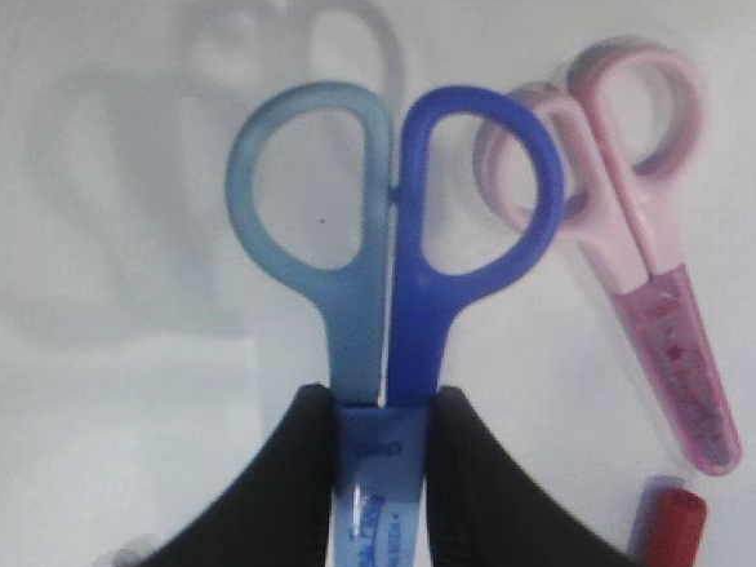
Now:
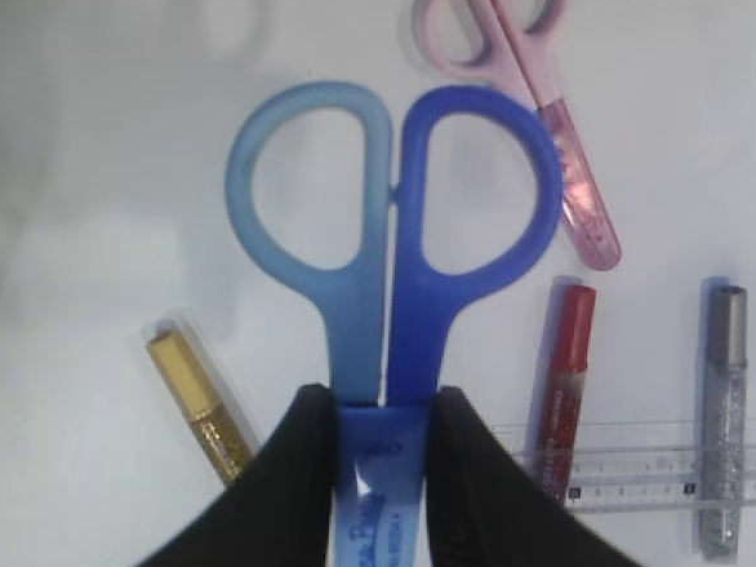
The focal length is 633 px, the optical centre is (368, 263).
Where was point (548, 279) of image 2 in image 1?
[640, 478]
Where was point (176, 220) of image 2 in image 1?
[131, 425]
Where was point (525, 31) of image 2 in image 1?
[637, 169]
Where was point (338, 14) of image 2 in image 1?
hidden
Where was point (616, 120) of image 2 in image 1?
[751, 285]
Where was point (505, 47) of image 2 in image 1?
[607, 193]
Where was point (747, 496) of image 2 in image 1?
out of view
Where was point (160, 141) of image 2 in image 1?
[107, 325]
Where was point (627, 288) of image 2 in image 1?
[742, 490]
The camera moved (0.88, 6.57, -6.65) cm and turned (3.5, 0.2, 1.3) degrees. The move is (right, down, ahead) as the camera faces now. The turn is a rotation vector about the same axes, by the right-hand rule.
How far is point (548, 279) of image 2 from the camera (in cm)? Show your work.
In image 1: (640, 478)
Lens distortion: small
Without the rotation = (640, 478) rotated by (-3.5, -0.2, -1.3) degrees = (649, 515)
Disparity in y = 515 - 279 = 236 px
Pixels from centre = 515 - 263 = 252 px
Depth = (focal length × move down - pixels from centre × move ahead) / disparity = (633 × 6.57 - 252 × (-6.65)) / 236 = (4158.81 - (-1675.8)) / 236 = 5834.61 / 236 = 24.7 cm
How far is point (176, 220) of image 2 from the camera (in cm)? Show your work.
In image 1: (131, 425)
Lens distortion: small
Without the rotation = (131, 425) rotated by (-3.5, -0.2, -1.3) degrees = (128, 473)
Disparity in y = 473 - 220 = 253 px
Pixels from centre = 473 - 263 = 210 px
Depth = (focal length × move down - pixels from centre × move ahead) / disparity = (633 × 6.57 - 210 × (-6.65)) / 253 = (4158.81 - (-1396.5)) / 253 = 5555.31 / 253 = 22.0 cm
